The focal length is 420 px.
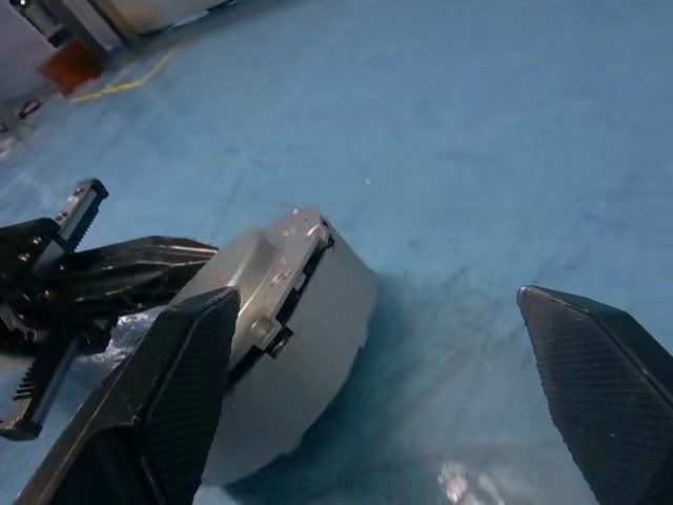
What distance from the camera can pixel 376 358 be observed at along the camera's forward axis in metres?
0.156

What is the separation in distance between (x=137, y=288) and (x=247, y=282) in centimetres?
6.8

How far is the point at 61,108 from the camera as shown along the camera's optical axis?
871mm

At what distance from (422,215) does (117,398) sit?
0.154 meters

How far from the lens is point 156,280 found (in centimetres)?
16.0

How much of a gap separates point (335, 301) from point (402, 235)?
7.3cm

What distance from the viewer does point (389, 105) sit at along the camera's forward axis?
25.9 cm

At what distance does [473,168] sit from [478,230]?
3.9 centimetres

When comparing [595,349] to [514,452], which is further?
[514,452]

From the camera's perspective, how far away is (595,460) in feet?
0.235

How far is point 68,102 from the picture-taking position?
875mm

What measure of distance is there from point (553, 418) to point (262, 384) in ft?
0.231

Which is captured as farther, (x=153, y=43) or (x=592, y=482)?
(x=153, y=43)

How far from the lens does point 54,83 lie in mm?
957

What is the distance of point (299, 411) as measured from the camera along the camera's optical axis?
121 mm

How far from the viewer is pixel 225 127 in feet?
1.207

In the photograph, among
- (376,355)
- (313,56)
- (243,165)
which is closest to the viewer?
(376,355)

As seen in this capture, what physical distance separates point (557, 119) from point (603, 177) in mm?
43

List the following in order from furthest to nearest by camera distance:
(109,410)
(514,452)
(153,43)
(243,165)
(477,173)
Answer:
(153,43) > (243,165) > (477,173) > (514,452) > (109,410)

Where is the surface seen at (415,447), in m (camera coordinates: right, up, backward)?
(0.027, -0.062, -0.130)

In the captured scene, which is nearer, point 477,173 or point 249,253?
point 249,253

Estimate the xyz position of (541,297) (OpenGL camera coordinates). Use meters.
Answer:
(0.047, -0.010, -0.093)

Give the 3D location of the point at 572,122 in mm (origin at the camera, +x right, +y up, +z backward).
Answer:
(108, 59, -184)
